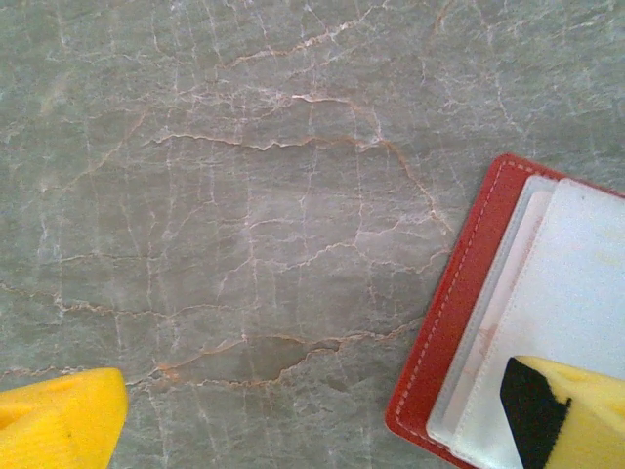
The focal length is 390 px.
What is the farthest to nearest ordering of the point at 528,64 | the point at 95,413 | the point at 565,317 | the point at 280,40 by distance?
the point at 280,40 → the point at 528,64 → the point at 565,317 → the point at 95,413

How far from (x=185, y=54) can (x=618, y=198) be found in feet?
0.599

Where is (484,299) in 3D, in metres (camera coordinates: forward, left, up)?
(0.134, -0.062, -0.022)

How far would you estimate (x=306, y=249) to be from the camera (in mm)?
150

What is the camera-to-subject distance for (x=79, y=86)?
0.184 metres

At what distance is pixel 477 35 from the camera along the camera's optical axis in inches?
5.93

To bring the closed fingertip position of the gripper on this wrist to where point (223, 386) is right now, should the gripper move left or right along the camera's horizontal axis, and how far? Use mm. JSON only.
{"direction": "left", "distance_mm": 34}

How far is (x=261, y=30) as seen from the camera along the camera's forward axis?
0.170 meters

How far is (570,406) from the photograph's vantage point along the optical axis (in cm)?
7.0

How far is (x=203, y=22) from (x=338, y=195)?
0.346ft

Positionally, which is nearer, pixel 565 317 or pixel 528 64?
pixel 565 317

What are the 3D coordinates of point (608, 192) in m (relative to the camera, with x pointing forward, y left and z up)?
(0.132, -0.105, 0.015)

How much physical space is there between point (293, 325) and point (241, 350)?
0.89 inches

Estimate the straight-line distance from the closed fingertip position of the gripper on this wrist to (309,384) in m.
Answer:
0.052

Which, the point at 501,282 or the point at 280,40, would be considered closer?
the point at 501,282

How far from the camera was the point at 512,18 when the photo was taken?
149 millimetres

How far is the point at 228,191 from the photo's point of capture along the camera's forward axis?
0.525 feet

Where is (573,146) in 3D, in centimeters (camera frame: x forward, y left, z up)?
(13.7, -9.6, 3.2)

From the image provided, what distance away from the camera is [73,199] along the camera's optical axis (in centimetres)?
17.4

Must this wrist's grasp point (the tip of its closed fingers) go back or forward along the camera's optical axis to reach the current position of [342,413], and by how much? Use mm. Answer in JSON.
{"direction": "forward", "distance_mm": 44}

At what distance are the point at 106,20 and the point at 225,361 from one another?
173 mm

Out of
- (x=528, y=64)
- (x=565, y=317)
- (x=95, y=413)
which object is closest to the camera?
(x=95, y=413)

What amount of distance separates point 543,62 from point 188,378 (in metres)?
0.183

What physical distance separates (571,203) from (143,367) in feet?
0.566

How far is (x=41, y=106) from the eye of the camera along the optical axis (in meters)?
0.187

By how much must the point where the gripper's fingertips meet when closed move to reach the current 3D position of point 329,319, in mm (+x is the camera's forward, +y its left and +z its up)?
(50, -7, 3)

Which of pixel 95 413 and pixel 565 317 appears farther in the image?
pixel 565 317
